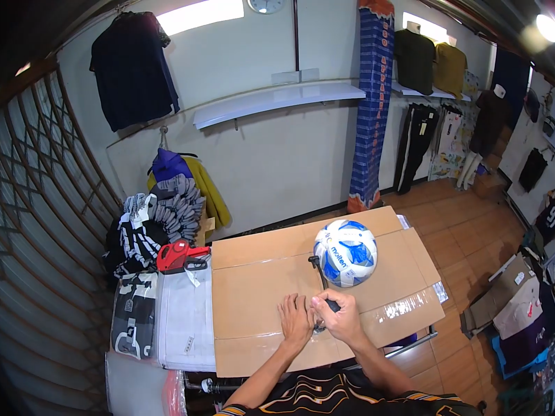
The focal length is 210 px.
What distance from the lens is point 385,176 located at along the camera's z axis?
1981 mm

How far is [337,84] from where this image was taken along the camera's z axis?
4.789ft

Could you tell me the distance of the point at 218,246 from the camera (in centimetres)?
78.6

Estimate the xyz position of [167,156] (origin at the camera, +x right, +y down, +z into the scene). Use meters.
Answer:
(-0.681, -0.315, 1.161)

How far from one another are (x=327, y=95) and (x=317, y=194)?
899 millimetres

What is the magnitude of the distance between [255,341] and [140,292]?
20.10 inches

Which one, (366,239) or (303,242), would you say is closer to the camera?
(366,239)

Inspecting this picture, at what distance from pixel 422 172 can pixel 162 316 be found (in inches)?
110.35

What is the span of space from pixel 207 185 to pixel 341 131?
3.833ft

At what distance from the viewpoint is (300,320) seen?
53.2cm

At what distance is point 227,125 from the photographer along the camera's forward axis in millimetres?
1500

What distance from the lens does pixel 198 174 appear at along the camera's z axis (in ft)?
4.537

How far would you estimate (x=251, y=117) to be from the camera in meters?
1.538

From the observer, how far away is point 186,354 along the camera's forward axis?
51.4 centimetres

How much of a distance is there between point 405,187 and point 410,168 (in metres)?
0.285

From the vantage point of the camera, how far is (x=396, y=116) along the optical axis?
1.708 m

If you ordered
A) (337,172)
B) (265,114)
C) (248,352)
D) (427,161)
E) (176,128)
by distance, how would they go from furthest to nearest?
(427,161), (337,172), (265,114), (176,128), (248,352)

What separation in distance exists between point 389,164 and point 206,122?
1786 millimetres

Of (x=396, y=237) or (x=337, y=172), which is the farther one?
(x=337, y=172)

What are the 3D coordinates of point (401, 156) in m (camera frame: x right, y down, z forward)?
(1.253, -0.539, 1.863)

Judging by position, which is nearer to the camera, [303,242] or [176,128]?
[303,242]

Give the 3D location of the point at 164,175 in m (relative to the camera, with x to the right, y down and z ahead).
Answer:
(-0.705, -0.203, 1.188)

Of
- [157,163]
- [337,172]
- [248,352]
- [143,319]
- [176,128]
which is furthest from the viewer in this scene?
[337,172]
